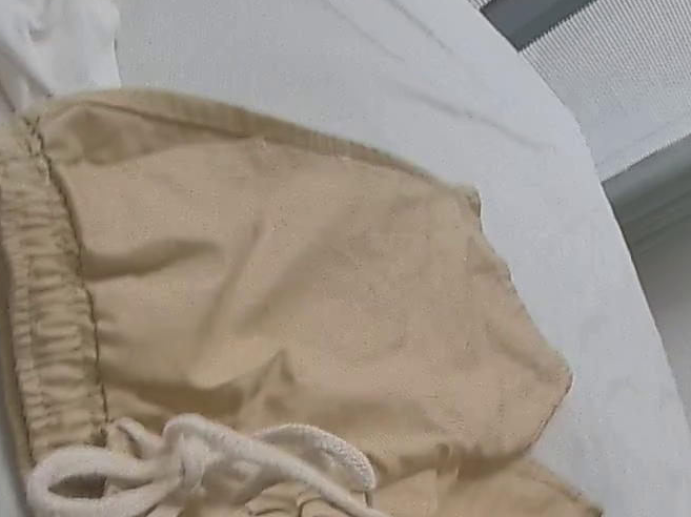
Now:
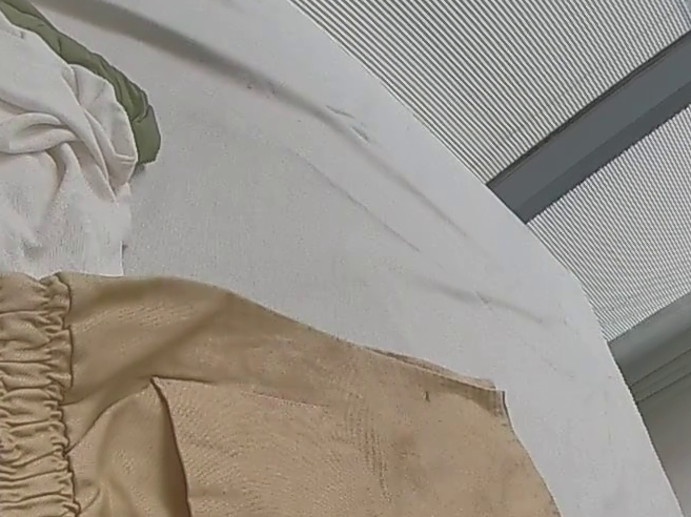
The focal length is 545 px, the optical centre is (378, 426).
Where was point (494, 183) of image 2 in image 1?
[488, 8]
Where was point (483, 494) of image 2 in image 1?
[460, 288]
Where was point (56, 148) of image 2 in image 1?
out of view
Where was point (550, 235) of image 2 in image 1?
[545, 61]
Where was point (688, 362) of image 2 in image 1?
[682, 206]
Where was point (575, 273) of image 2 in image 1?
[568, 103]
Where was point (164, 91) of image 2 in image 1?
out of view
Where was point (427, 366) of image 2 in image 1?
[408, 167]
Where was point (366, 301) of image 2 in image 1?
[349, 103]
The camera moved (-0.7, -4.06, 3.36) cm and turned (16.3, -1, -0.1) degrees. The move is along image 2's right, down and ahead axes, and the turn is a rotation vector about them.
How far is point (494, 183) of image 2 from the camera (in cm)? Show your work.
Match in image 1: (488, 8)
Lens distortion: too large to triangulate
Estimated depth ≈ 143.2 cm
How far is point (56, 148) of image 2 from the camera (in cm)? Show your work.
Match in image 1: out of view, so can't triangulate
Estimated depth ≈ 20.0 cm
